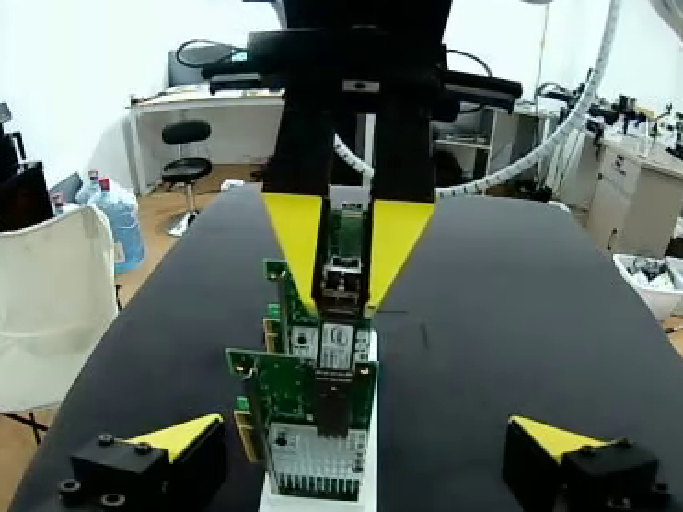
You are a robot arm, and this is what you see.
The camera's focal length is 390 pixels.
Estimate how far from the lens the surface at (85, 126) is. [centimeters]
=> 201 centimeters
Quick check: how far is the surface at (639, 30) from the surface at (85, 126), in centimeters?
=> 412 centimeters
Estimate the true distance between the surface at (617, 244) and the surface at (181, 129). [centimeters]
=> 254 centimeters
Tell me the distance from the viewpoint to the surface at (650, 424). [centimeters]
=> 26 centimeters
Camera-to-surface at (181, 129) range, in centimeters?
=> 213 centimeters
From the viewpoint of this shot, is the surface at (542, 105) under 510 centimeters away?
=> Yes
